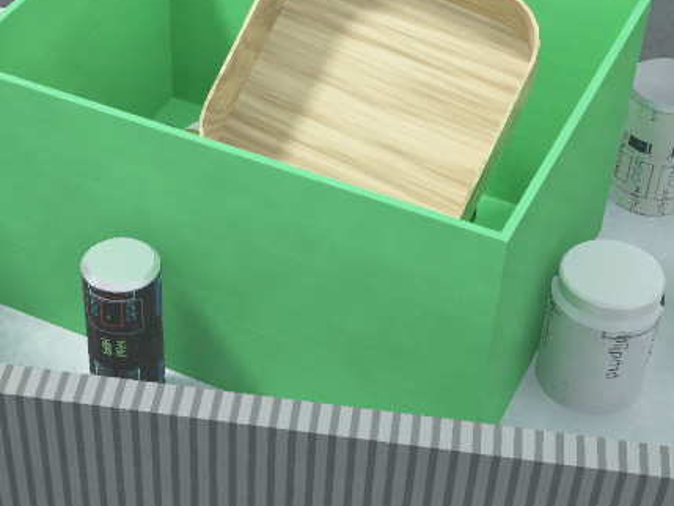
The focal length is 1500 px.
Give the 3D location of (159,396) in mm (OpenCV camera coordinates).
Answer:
(-89, 72, 747)

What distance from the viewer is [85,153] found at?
995 millimetres

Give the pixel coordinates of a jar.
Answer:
(600,327)

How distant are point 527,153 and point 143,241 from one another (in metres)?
0.35

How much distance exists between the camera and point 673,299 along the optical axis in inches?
46.52

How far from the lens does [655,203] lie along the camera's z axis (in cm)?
124.1

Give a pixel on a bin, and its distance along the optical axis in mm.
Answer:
[377, 71], 1057 mm

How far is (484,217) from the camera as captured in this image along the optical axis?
123.9 centimetres

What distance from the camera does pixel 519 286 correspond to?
972mm

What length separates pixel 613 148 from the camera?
1159 millimetres

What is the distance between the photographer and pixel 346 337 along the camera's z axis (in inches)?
39.15

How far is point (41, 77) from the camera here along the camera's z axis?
3.658 ft

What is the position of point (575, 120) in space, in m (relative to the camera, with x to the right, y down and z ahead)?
(0.152, -0.085, 0.978)
